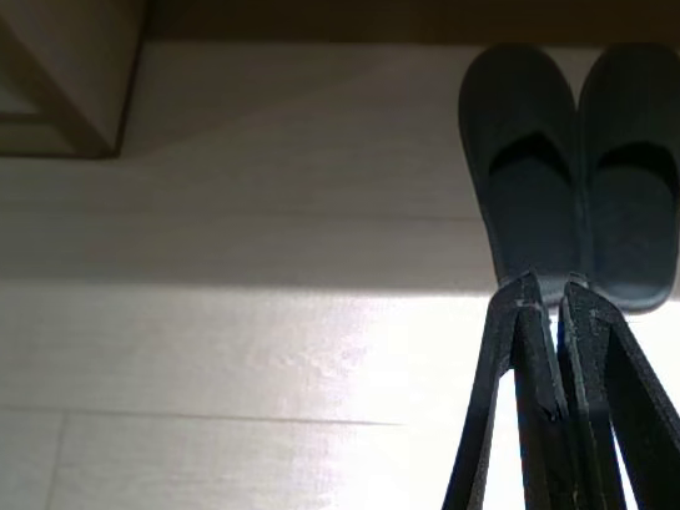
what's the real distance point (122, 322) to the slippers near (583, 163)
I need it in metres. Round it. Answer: 0.44 metres.
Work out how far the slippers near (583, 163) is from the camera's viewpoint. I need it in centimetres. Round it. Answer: 73 centimetres.
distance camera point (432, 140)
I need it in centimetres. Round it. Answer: 78 centimetres.
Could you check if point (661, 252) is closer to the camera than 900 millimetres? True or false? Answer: True.
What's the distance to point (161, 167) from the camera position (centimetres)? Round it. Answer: 82 centimetres.
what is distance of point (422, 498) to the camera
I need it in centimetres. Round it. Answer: 66 centimetres.
